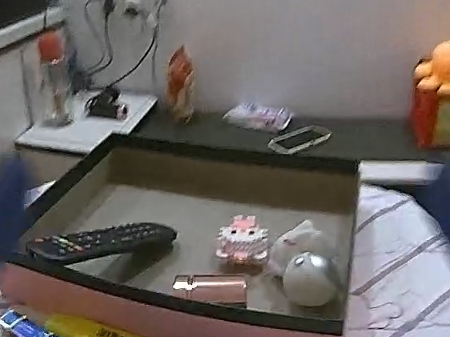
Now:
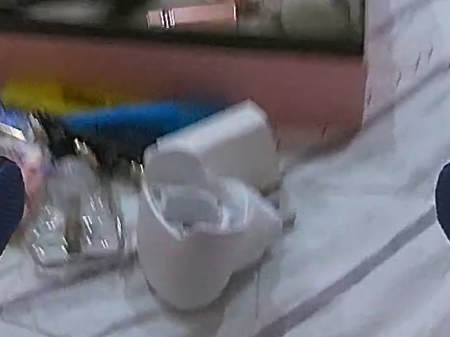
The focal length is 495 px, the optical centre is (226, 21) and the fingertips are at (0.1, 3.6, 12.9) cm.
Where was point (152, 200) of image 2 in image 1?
out of view
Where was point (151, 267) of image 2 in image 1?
out of view
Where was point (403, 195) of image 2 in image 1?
out of view
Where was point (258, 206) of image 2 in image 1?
out of view
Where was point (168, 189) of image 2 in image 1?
out of view
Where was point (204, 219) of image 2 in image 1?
out of view
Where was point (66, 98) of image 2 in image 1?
out of view
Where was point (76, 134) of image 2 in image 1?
out of view
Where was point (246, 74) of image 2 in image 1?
[250, 336]
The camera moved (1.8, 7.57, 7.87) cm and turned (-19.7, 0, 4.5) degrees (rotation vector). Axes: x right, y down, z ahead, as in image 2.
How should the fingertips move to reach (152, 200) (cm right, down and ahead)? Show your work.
Match in image 1: out of view, so can't triangulate
Depth ≈ 17.8 cm
Right of the camera ≈ -2.8 cm
Down from the camera ≈ 6.8 cm
Offset = (right, down, depth) - fingertips = (-2.8, 6.8, 17.8) - (0.1, 3.6, 12.9) = (-2.9, 3.2, 4.9) cm
Is that point where the fingertips would close? no
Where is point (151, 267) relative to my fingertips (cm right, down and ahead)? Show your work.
Match in image 1: out of view, so can't triangulate
Depth ≈ 17.5 cm
Right of the camera ≈ -2.9 cm
Down from the camera ≈ 9.6 cm
Offset = (right, down, depth) - fingertips = (-2.9, 9.6, 17.5) - (0.1, 3.6, 12.9) = (-3.0, 6.0, 4.6) cm
Is that point where the fingertips would close? no
